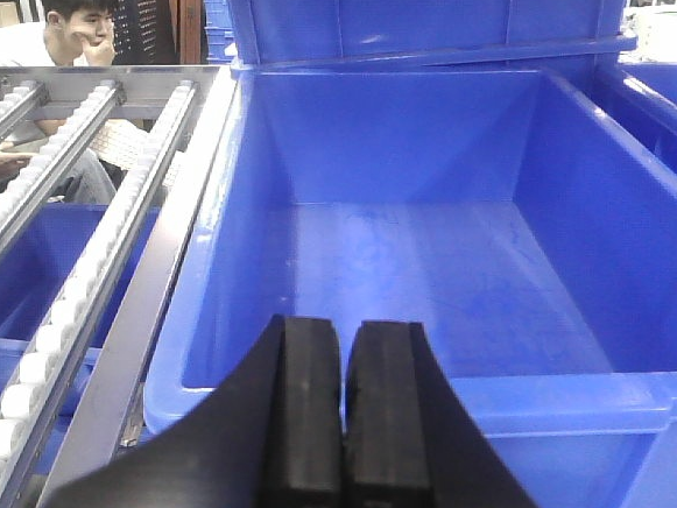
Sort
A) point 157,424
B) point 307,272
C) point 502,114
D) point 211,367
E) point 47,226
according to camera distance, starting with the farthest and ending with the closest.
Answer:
point 47,226 > point 502,114 > point 307,272 > point 211,367 > point 157,424

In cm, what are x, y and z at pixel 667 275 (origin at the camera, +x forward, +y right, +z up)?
(42.5, 23.8, -1.5)

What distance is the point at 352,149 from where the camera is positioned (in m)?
0.677

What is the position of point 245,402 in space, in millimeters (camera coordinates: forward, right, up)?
(88, -14, -23)

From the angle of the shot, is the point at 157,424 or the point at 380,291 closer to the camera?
the point at 157,424

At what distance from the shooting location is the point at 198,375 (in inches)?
11.86

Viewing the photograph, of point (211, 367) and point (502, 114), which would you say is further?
point (502, 114)

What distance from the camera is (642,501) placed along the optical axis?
0.324 m

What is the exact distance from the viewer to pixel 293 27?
25.35 inches

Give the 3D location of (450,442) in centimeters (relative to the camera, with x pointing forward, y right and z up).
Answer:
(8.4, 1.6, -2.7)

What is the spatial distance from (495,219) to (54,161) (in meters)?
0.648

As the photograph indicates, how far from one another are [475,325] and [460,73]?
0.278 meters

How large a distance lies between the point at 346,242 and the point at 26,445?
360 mm

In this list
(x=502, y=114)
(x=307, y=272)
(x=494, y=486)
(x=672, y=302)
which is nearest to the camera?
(x=494, y=486)

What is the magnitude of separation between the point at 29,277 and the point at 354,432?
1245mm

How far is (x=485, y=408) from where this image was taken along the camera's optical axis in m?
0.257

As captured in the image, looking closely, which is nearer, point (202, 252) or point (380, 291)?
point (202, 252)

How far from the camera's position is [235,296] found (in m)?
0.432

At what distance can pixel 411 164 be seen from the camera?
2.274ft

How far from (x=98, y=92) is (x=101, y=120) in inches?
3.72

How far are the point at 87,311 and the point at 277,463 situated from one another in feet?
1.865

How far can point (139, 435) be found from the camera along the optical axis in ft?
1.357

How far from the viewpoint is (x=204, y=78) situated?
1.128 meters
